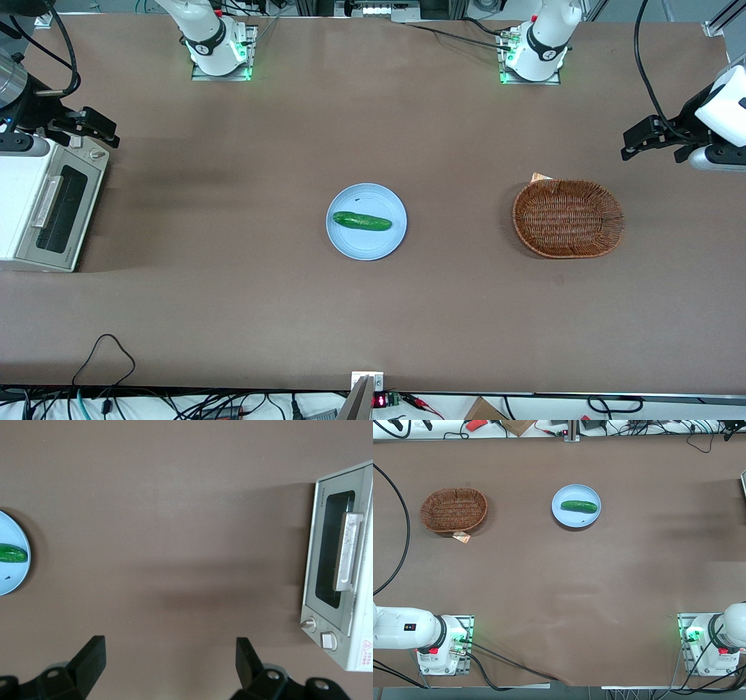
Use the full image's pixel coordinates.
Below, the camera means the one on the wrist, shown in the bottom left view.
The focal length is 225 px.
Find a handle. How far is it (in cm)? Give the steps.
Pixel: (347, 551)
Edge pixels: (341, 590), (353, 512)
Span in the image = sqrt((353 - 341)^2 + (590 - 512)^2) = 79 px
Actual span ≈ 13.3 cm
Distance from the camera = focal length * actual span / span in the image = 225 * 13.3 / 79 = 37.9 cm
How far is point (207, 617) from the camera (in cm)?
59.4
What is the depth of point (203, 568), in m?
0.573
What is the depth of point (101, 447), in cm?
52.8
